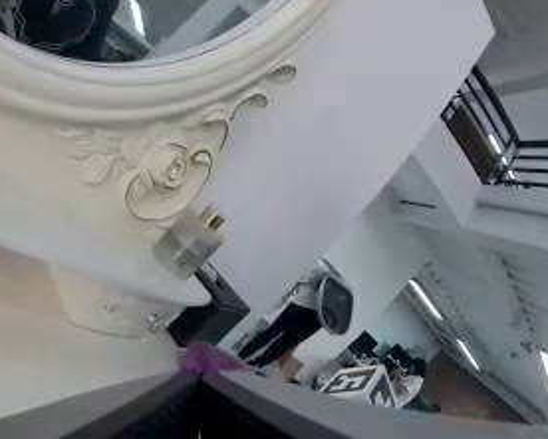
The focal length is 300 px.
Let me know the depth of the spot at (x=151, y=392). 0.080 metres
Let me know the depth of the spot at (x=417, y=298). 4.326 metres
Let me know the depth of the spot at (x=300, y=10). 0.364 metres
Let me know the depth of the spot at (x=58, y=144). 0.239 metres
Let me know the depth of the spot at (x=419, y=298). 4.331 metres
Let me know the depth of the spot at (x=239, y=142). 0.422 metres
